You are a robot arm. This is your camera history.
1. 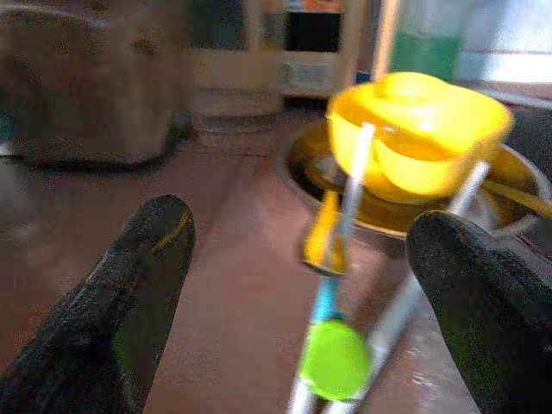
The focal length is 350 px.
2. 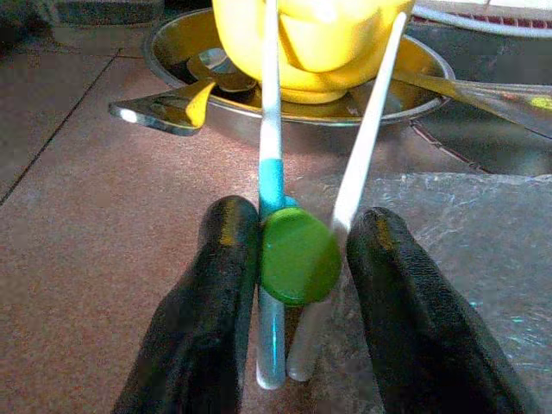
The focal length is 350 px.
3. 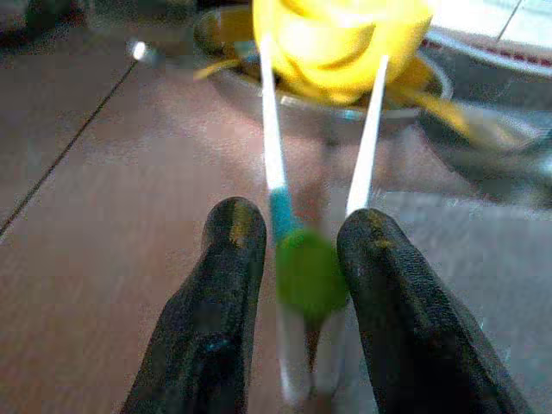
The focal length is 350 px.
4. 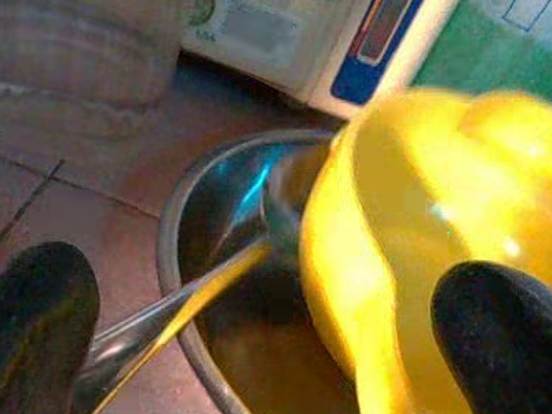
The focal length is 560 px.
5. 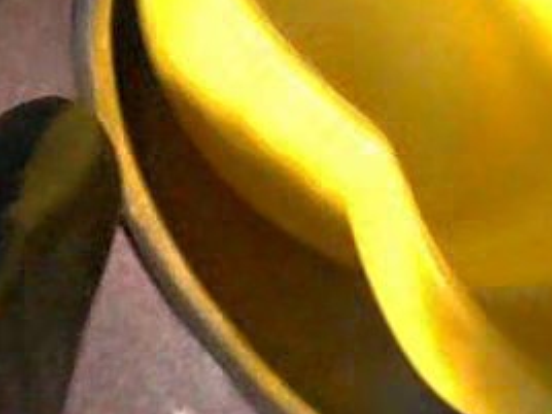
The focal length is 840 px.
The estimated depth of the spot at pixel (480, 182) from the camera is 16.7 centimetres.
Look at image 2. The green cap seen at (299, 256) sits 9.5 centimetres from the camera.
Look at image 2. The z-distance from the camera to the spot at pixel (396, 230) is 8.6 centimetres.
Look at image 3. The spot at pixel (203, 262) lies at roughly 7.4 centimetres from the camera.
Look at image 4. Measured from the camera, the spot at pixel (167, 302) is 13.8 centimetres away.
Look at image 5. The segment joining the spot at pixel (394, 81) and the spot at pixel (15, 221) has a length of 11.0 centimetres.
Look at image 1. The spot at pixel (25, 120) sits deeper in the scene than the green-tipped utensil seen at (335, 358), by 11.9 centimetres.
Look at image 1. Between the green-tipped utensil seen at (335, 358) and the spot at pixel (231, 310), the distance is 6.1 centimetres.
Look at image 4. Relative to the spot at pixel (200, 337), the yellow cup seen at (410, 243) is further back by 6.4 centimetres.
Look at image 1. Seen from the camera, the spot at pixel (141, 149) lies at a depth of 26.0 centimetres.
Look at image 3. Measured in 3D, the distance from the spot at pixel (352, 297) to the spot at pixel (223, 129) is 12.4 centimetres.
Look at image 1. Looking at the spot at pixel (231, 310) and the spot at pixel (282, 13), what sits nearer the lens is the spot at pixel (231, 310).
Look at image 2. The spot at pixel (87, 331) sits 10.1 centimetres from the camera.
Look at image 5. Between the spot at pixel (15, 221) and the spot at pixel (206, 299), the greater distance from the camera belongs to the spot at pixel (206, 299).
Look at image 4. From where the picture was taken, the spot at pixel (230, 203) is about 19.8 centimetres away.
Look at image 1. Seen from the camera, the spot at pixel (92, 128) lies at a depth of 24.8 centimetres.
